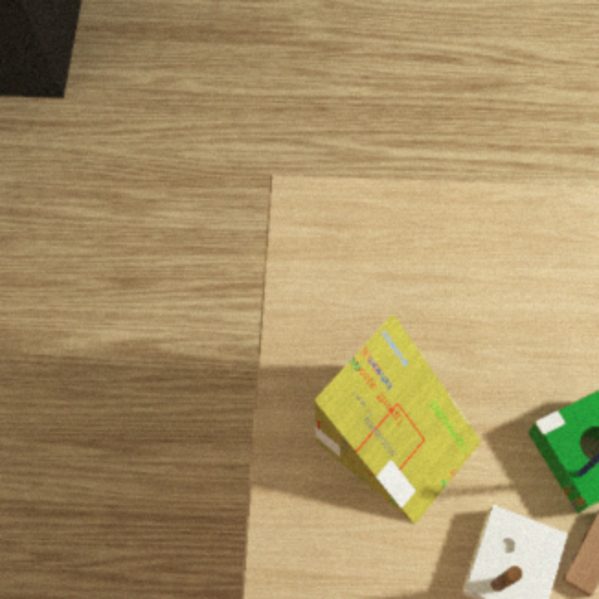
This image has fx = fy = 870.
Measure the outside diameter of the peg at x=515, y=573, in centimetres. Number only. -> 0.9
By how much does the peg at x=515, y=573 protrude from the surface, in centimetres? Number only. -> 5.7
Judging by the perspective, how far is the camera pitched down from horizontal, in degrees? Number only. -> 65
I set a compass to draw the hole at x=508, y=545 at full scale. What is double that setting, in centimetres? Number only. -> 1.0
